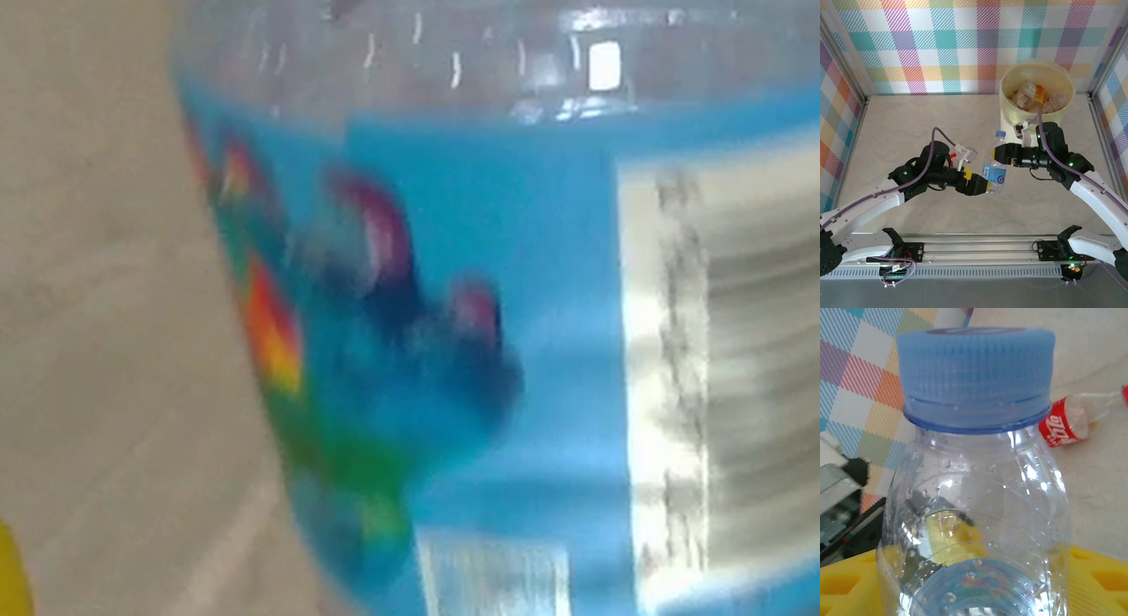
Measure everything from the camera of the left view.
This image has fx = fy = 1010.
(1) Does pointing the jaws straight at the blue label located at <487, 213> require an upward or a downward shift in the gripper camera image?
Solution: Up
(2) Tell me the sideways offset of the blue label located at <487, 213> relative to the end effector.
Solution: Left: 0.3 centimetres
